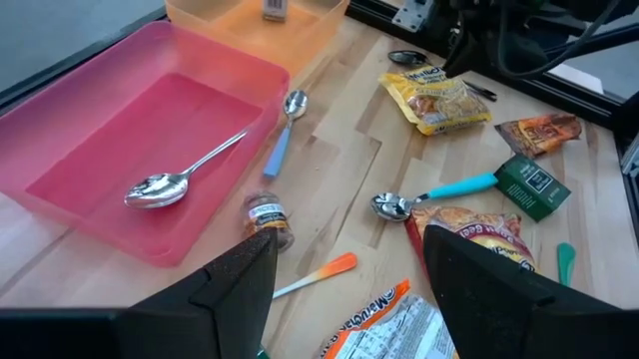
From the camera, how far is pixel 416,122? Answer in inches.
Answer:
The camera is 17.9 in from pixel 416,122.
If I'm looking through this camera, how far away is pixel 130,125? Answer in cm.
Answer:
That's 37.6 cm.
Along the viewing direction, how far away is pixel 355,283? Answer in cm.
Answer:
Pixel 355,283 sits about 32.0 cm away.
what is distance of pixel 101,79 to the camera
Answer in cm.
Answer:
It's 38.3 cm away.
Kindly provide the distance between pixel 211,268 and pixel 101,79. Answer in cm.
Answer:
approx 41.6 cm
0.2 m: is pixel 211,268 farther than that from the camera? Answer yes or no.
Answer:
no
